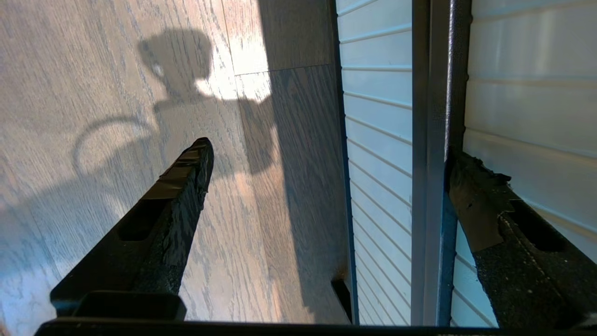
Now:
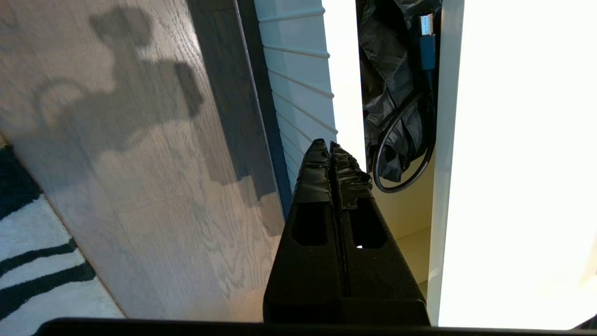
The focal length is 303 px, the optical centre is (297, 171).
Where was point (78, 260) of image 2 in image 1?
out of view
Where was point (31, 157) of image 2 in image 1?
out of view
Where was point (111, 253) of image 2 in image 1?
out of view
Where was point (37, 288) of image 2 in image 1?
out of view
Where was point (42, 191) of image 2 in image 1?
out of view
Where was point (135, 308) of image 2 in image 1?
out of view
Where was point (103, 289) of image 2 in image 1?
out of view
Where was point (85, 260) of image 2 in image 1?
out of view
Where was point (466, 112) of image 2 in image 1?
out of view
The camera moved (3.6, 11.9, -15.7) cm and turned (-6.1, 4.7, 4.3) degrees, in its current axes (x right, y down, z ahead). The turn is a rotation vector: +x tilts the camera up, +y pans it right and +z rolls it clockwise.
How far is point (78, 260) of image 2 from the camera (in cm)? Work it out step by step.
Match in image 1: out of view, so can't triangulate
Depth by eye ≈ 57.1 cm
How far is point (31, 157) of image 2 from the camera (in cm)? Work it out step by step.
Match in image 1: out of view, so can't triangulate
Depth by eye ≈ 48.4 cm
